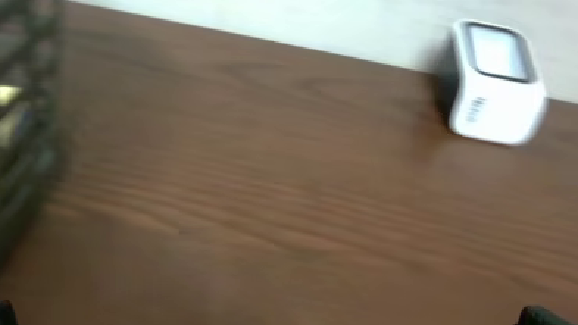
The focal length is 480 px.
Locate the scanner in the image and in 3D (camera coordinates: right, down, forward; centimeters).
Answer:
(493, 99), at (19.8, -6.1, 46.8)

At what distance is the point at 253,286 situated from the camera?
0.960 feet

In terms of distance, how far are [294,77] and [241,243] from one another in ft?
0.822

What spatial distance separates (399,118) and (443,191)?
4.40 inches

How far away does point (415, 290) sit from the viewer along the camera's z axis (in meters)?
0.318

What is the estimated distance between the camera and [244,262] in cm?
30.6

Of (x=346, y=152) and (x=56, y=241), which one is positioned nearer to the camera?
(x=56, y=241)

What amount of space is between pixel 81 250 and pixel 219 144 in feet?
0.485

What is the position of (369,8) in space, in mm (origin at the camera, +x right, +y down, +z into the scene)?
(94, -180, 561)

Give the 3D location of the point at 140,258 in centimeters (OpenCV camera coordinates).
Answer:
(-9.1, 5.9, 29.0)

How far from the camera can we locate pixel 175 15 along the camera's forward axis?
56.4cm

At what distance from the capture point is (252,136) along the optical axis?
0.417 metres

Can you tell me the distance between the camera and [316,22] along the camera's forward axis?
1.874 ft

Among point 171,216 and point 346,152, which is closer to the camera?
point 171,216

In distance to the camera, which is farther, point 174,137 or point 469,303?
point 174,137

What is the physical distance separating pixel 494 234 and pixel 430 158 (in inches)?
3.82

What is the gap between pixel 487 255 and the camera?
36.1 cm

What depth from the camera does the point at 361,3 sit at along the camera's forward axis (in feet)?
1.829
